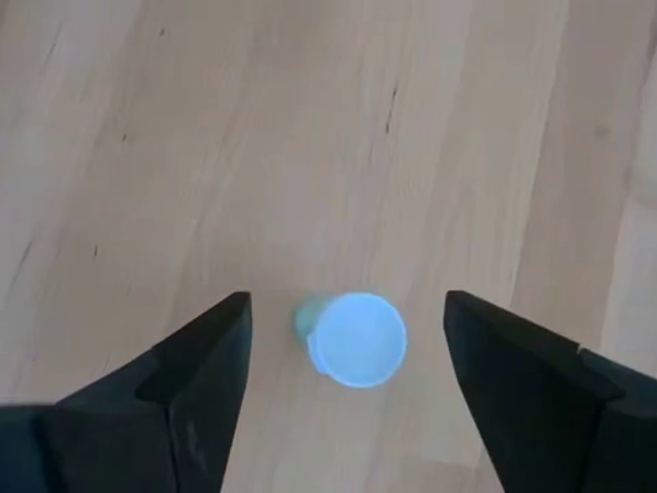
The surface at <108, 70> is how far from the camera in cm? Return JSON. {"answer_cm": 17.4}
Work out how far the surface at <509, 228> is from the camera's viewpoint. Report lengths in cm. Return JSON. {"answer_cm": 20.8}
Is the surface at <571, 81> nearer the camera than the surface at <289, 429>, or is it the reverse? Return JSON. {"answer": "surface at <289, 429>"}
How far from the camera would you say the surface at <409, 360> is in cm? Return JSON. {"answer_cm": 19.0}
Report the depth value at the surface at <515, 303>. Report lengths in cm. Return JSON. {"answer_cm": 20.4}
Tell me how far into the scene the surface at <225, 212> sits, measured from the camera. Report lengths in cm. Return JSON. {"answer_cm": 17.9}
